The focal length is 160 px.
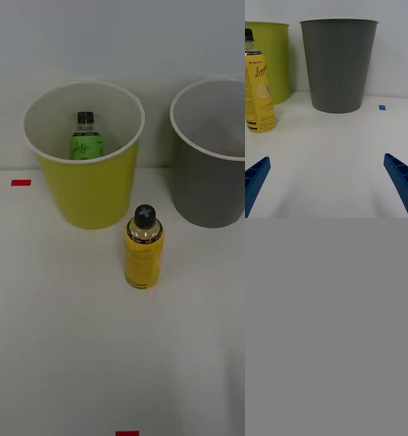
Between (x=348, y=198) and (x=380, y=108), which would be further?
(x=380, y=108)

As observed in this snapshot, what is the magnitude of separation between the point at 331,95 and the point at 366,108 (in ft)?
0.415

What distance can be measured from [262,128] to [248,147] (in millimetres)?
54

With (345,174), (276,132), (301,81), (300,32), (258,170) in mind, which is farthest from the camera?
(301,81)

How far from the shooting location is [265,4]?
517mm

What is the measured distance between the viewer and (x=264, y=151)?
0.287 meters

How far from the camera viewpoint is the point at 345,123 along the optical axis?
38.9 centimetres

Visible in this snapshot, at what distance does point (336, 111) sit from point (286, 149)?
19.2 centimetres

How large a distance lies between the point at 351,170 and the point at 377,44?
425 mm

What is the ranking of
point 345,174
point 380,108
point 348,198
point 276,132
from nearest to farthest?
point 348,198
point 345,174
point 276,132
point 380,108

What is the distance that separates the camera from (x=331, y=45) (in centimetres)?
35.8

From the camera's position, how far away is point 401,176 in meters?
0.108

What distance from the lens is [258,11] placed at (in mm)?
529

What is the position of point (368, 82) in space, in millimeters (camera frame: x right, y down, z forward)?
(151, -96, 566)

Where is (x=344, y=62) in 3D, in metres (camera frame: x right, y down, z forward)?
(0.043, -0.111, 0.377)

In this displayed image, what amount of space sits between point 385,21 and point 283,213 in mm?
549

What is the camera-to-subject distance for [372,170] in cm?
24.7

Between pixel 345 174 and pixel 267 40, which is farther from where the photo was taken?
pixel 267 40

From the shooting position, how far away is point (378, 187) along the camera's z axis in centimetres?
21.6

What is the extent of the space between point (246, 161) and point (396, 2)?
1.853ft

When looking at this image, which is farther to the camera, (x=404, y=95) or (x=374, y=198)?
(x=404, y=95)

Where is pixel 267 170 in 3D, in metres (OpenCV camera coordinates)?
(-0.052, 0.054, 0.134)

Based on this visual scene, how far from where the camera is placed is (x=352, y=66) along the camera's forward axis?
386mm
